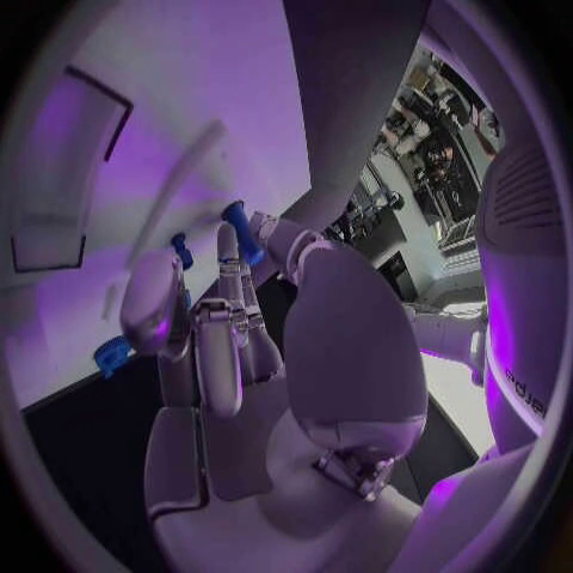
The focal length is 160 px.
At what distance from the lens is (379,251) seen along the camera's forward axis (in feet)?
4.388

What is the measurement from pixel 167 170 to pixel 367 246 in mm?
1621

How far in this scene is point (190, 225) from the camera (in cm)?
10.8

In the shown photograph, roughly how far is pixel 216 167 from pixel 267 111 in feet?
0.143

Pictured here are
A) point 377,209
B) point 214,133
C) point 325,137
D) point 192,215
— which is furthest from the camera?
point 377,209

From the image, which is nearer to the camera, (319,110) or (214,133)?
(214,133)

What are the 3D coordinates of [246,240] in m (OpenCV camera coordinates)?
(-0.028, -0.028, 0.121)

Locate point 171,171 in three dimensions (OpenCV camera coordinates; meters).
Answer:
(-0.061, -0.050, 0.067)

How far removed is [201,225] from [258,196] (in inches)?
2.41

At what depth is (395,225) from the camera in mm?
1204

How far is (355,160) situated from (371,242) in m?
1.361

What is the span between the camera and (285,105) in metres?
0.081

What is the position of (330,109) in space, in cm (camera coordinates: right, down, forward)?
(4.2, -12.5, 10.6)

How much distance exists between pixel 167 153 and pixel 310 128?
0.118 m

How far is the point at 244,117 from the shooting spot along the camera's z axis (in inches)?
2.84

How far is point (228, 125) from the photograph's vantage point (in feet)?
0.231

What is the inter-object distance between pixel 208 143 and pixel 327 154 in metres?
0.155

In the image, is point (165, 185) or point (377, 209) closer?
point (165, 185)

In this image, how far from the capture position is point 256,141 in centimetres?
9.3

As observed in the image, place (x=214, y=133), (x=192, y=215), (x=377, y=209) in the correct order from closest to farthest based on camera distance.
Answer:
(x=214, y=133) → (x=192, y=215) → (x=377, y=209)

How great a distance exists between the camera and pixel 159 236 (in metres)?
0.091

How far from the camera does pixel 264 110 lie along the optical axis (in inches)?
2.98
